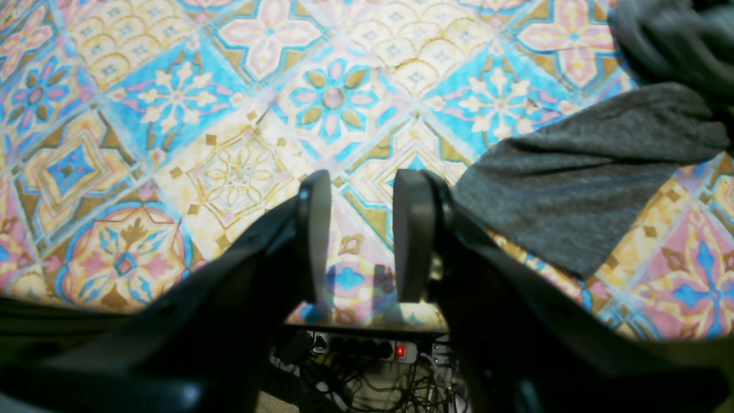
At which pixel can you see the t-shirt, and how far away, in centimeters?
(573, 172), 21.7 centimeters

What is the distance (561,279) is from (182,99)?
308 mm

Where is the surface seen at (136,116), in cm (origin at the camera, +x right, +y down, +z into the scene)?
(-18.8, -7.4, 24.5)

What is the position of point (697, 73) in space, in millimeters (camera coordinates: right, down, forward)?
(233, -98, 219)

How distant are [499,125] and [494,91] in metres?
0.031

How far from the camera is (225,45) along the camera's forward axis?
0.870ft

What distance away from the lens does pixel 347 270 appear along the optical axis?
0.669ft

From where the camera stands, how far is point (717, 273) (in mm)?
194

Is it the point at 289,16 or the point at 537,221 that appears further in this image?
the point at 289,16

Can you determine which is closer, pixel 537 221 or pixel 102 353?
pixel 102 353

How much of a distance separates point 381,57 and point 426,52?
0.037 meters

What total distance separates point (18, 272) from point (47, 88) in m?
0.157

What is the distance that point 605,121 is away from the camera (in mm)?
226

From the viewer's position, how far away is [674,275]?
195 millimetres

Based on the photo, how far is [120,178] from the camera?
229 mm

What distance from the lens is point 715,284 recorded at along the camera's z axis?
19.2cm

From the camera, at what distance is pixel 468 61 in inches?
9.91
